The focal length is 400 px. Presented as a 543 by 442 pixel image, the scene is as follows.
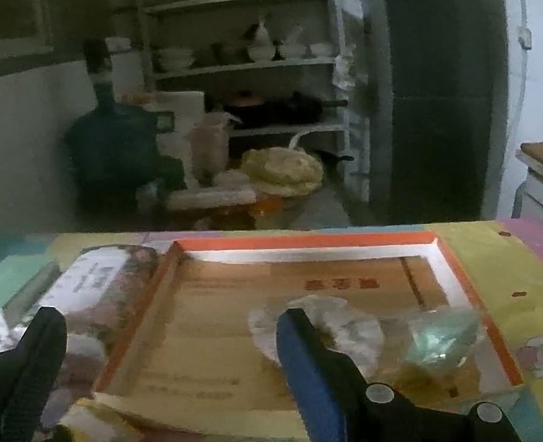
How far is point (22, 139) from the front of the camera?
0.801 metres

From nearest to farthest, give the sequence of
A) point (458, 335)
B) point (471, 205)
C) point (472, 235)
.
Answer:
1. point (458, 335)
2. point (472, 235)
3. point (471, 205)

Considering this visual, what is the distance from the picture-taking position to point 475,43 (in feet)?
5.512

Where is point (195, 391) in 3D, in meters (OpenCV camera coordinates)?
(-0.052, 0.128, 0.276)

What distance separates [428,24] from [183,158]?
1315 mm

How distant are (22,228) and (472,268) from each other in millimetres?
890

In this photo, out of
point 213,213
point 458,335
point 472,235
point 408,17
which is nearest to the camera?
point 458,335

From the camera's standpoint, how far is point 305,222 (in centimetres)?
119.7

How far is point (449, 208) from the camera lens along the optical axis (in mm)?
2092

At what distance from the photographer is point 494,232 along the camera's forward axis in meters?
0.479

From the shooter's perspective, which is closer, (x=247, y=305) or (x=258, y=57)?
(x=247, y=305)

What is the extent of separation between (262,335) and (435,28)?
1.864m

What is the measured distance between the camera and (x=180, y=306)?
374 millimetres

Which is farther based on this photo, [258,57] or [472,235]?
[258,57]

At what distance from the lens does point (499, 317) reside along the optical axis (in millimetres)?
329

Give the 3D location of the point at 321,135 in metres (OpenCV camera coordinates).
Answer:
(0.285, -0.461, 2.160)

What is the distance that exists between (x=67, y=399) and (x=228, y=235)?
1.038ft

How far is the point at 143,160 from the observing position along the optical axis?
3.491 feet

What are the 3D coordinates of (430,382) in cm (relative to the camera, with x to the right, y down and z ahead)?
(12.9, 12.2, 27.3)

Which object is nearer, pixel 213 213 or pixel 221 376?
pixel 221 376

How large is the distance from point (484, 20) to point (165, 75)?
1.686 m

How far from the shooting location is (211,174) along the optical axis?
5.115ft

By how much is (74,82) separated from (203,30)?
1160 mm
